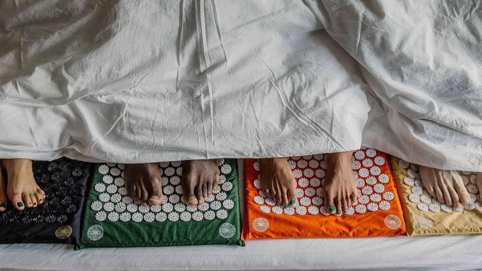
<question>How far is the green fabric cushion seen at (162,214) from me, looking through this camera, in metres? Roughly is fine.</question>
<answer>1.52 metres</answer>
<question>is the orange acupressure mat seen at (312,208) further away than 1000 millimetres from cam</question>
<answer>Yes</answer>
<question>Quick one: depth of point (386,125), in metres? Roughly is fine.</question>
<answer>1.59 metres</answer>
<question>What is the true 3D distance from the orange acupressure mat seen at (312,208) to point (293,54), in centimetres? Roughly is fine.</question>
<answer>40 centimetres</answer>
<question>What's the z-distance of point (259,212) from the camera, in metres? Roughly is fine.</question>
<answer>1.53 metres</answer>
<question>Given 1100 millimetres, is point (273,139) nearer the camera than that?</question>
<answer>No</answer>
